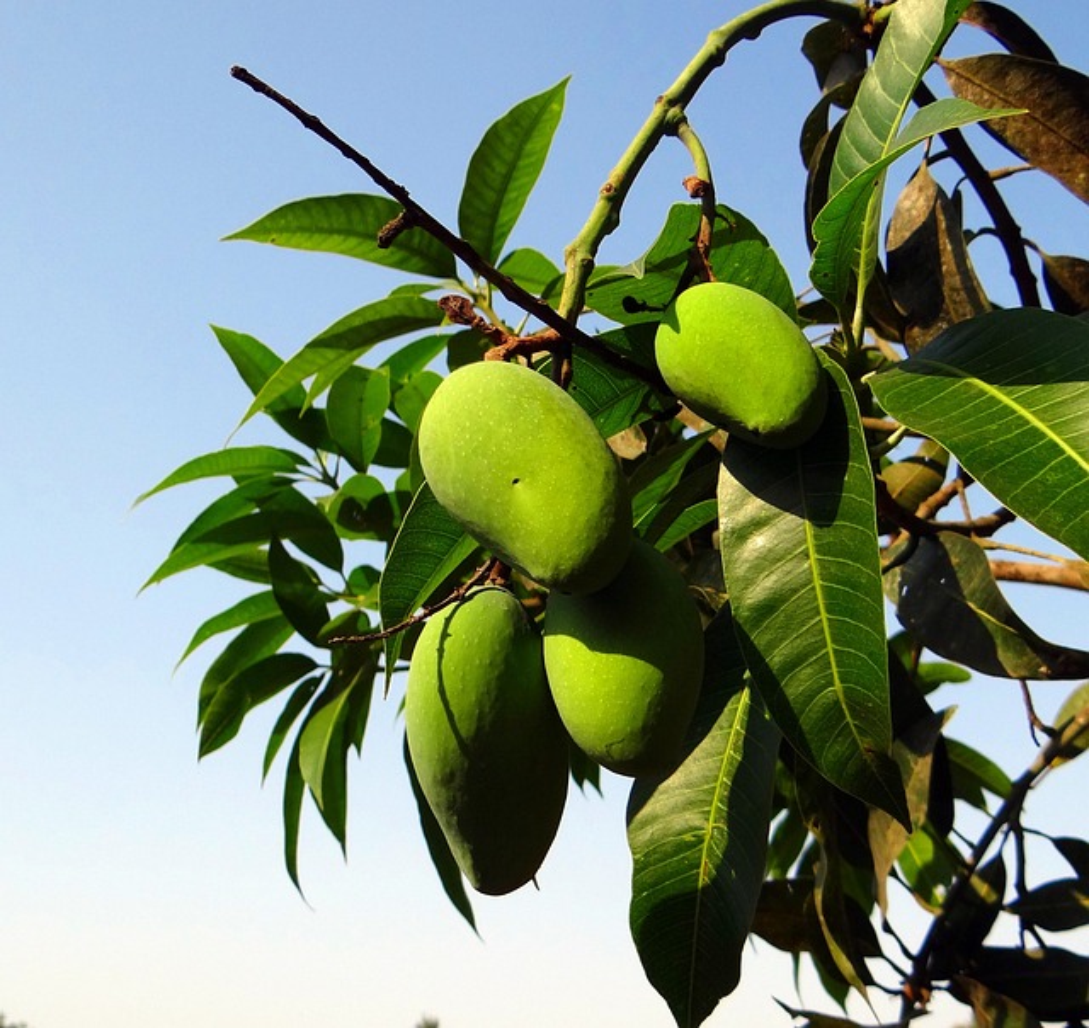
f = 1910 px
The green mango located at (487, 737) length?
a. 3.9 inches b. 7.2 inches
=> a
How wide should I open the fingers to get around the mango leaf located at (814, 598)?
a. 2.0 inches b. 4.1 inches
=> a
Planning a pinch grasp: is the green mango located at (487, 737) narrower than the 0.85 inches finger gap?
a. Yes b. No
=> b
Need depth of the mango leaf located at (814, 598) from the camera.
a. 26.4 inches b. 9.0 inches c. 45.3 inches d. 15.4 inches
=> a
